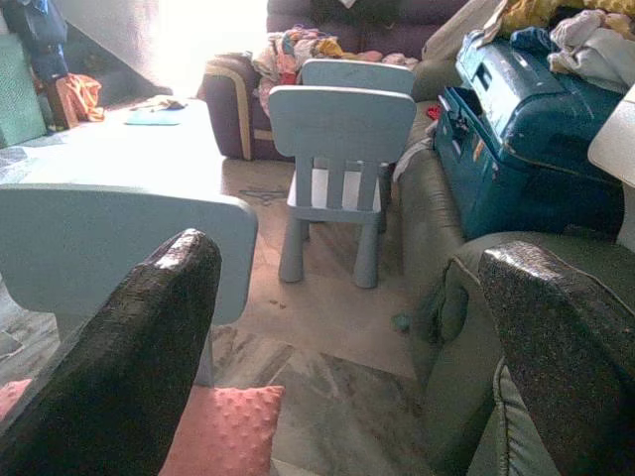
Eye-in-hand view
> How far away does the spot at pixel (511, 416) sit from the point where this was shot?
38.9 cm
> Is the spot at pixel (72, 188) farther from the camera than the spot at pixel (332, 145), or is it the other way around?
the spot at pixel (332, 145)
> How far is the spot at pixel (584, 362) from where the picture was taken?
6.5 cm
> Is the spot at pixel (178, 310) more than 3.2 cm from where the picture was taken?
yes
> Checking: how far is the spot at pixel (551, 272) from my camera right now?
7.8 cm
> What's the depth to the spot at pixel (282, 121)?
104.9 cm
